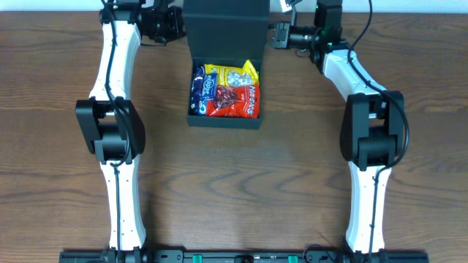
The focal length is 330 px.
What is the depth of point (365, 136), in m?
0.584
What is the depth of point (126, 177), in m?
0.633
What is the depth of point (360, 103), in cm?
57.2
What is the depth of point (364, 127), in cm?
58.0
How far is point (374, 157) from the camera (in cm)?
60.1
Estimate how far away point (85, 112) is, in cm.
56.2
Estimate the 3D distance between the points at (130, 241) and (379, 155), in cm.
50.5
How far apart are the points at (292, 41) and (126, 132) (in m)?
0.466
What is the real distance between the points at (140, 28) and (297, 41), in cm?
37.3
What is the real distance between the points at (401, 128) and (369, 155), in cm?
7.1
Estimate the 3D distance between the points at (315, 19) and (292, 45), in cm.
8.4
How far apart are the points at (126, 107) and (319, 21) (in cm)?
48.4
